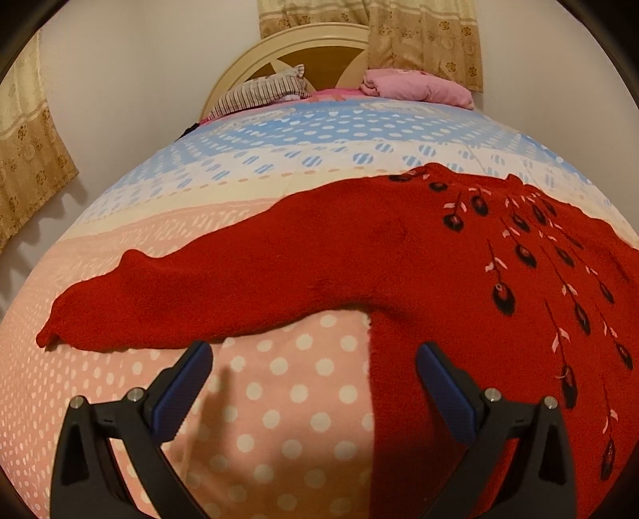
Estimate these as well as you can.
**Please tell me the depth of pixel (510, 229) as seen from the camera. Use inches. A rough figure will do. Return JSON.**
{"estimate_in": 7}

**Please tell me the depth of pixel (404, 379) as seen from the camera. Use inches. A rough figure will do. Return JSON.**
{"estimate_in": 4}

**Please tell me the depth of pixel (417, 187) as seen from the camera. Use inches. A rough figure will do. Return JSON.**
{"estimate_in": 9}

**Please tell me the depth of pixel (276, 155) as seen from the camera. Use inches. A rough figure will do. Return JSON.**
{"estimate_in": 14}

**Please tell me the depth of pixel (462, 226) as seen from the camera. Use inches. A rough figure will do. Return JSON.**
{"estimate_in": 7}

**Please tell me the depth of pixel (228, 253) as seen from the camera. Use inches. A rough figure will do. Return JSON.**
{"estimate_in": 8}

